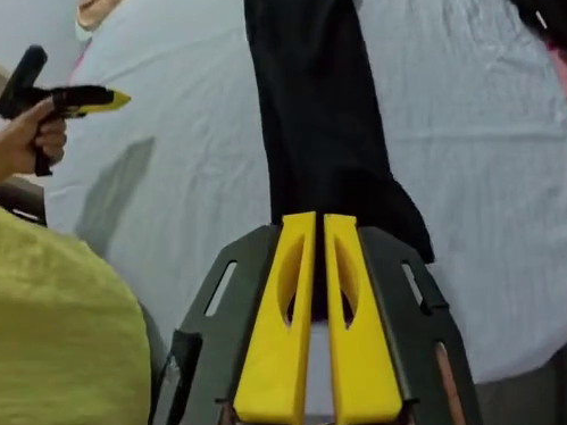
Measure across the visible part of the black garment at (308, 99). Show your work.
Physical span ≈ 19.7 cm
Endpoints: (260, 113), (372, 81)
Span in the image = sqrt((372 - 260)^2 + (113 - 81)^2) = 116 px
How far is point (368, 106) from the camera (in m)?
0.473
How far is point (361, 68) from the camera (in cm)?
49.6
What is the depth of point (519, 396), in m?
1.072
